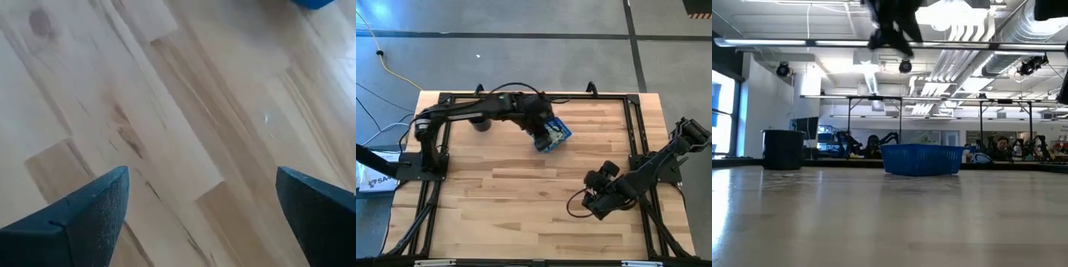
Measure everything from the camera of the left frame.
From the look of it, pixel (285, 14) is 25.5 centimeters from the camera.
Out of pixel (36, 14) and pixel (336, 209), the one further from the camera is pixel (36, 14).
The distance from the camera to pixel (343, 158) is 23.4 centimeters.
Taking depth into account, pixel (343, 158) and pixel (36, 14) are 32.0 centimeters apart.
Pixel (303, 144) is at a depth of 23.1 centimeters.
The Euclidean distance from pixel (303, 144) to pixel (225, 113) measures 8.4 centimeters.
In this image, the depth of pixel (1, 34) is roughly 20.7 centimeters.
